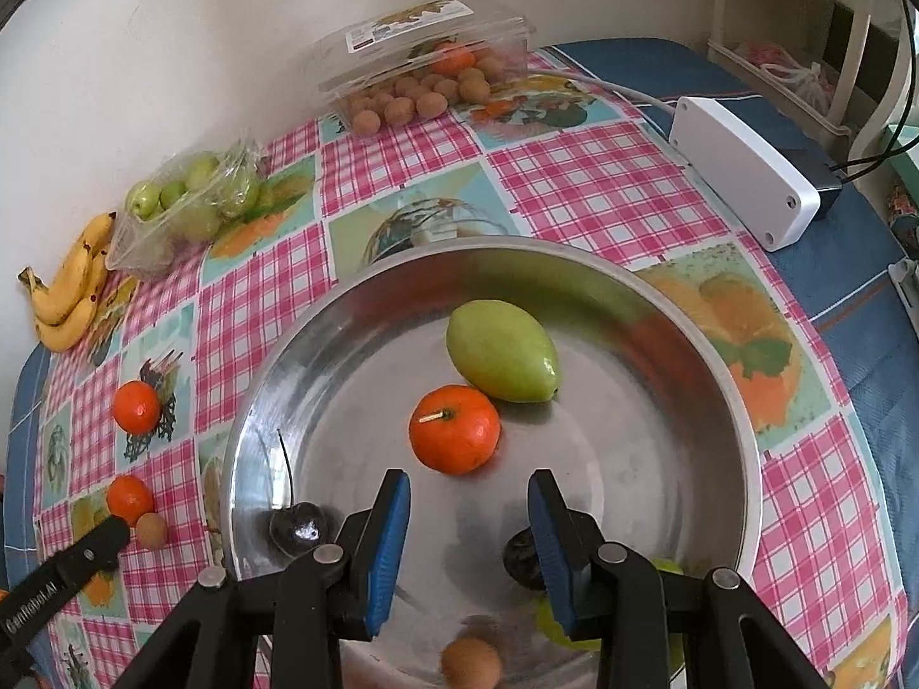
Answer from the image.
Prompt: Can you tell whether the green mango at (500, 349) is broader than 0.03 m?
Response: yes

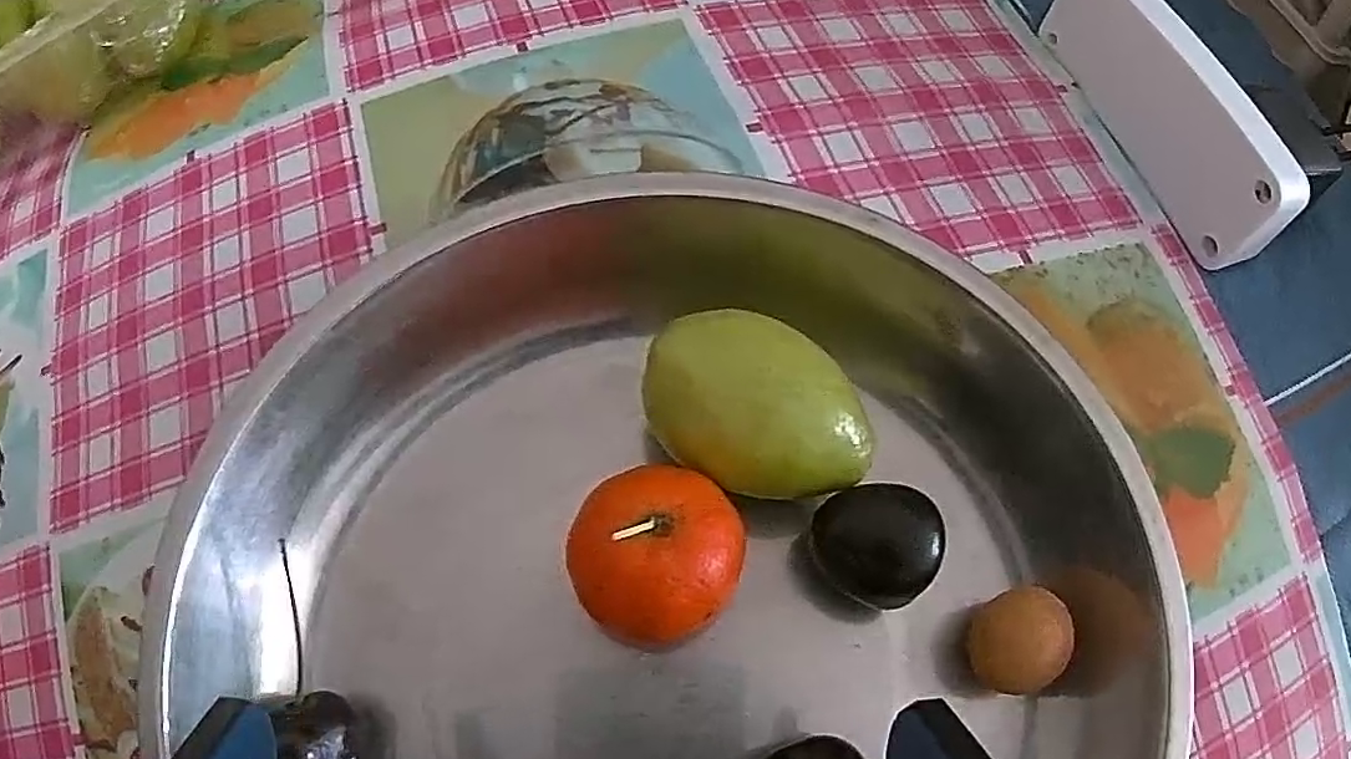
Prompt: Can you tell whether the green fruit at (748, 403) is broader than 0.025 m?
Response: yes

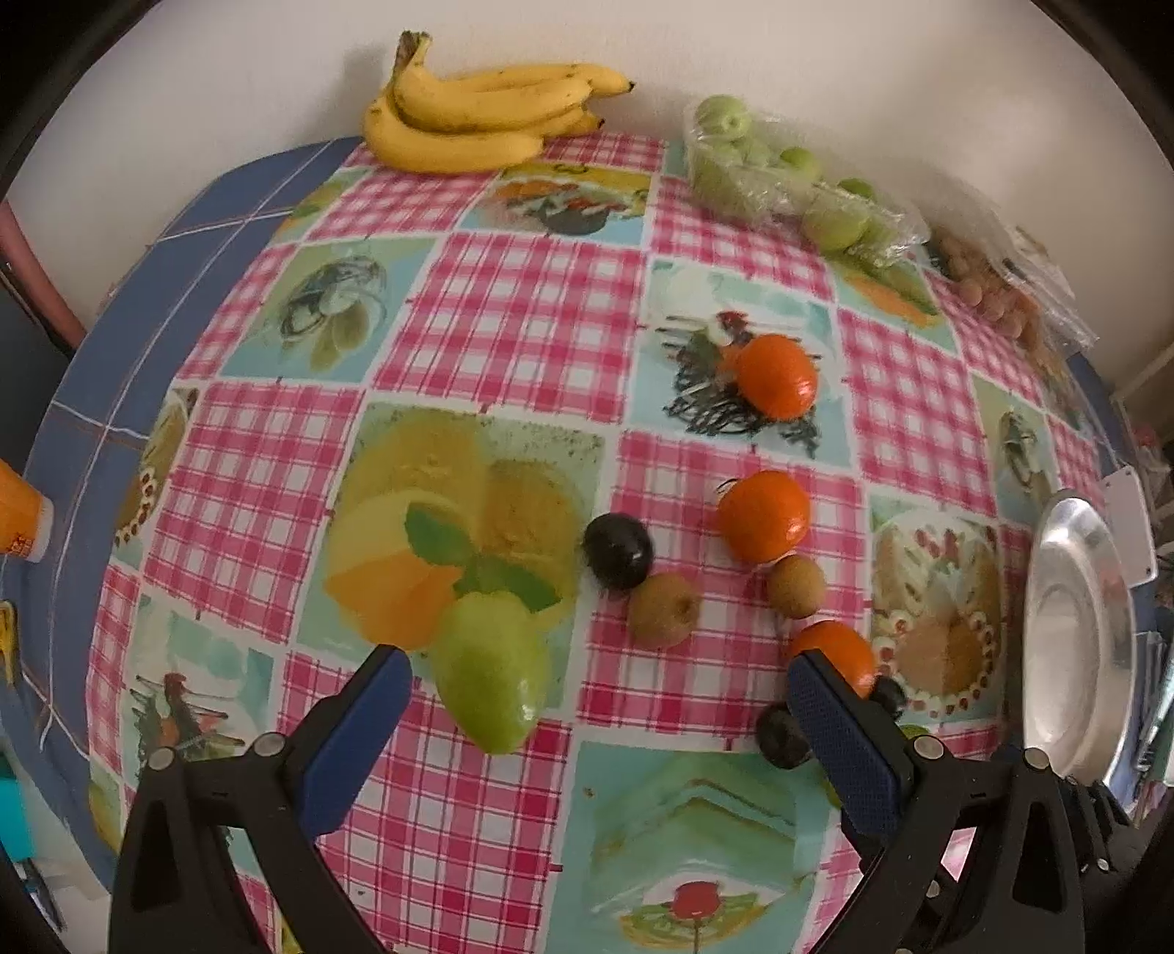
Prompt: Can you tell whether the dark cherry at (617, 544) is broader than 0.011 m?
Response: yes

